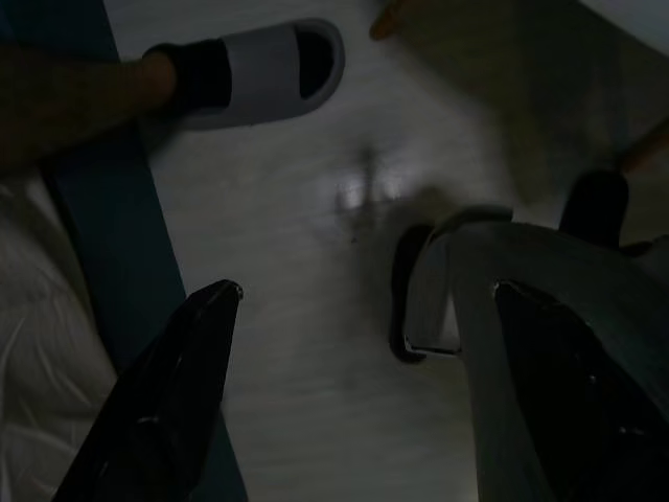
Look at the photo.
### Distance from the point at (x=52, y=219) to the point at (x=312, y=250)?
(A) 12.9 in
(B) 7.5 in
A

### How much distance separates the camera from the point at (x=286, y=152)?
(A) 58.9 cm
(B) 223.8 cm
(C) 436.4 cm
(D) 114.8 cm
A

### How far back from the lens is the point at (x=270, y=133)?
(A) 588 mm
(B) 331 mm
A

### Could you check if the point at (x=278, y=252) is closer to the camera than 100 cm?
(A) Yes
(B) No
A

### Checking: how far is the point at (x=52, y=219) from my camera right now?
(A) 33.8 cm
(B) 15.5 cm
A

